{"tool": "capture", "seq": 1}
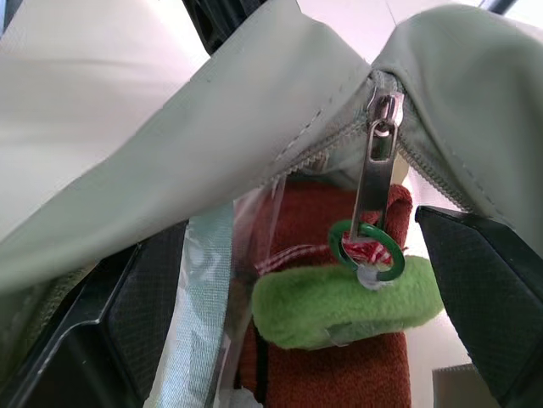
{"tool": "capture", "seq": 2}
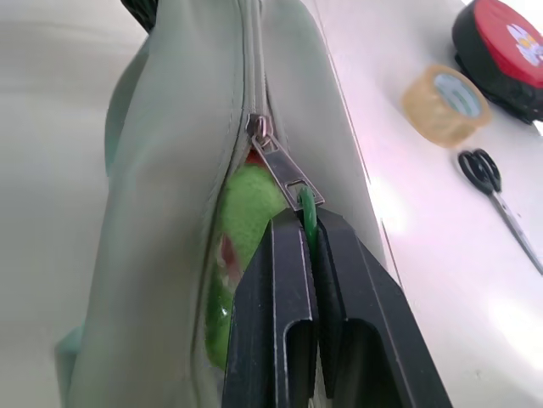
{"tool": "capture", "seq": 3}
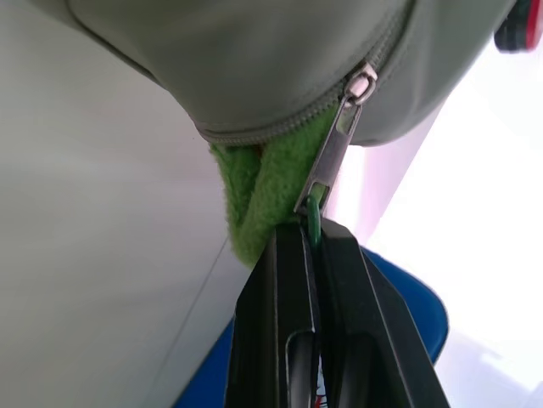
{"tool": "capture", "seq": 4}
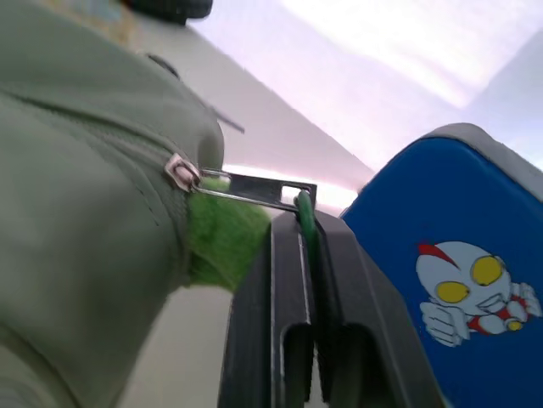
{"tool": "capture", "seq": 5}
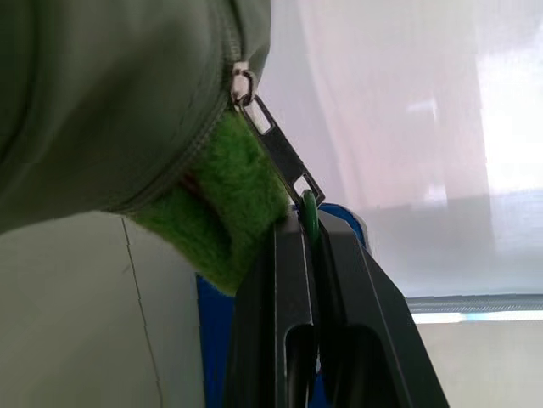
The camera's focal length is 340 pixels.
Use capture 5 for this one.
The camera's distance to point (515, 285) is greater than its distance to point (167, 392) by 15.7 inches.
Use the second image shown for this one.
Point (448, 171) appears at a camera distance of 16.2 inches.
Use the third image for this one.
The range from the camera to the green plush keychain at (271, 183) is 3.4 inches.
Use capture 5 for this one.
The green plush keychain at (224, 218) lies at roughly 3.5 inches from the camera.
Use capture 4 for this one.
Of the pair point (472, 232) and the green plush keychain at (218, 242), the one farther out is point (472, 232).
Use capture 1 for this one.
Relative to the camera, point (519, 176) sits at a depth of 3.3 inches.
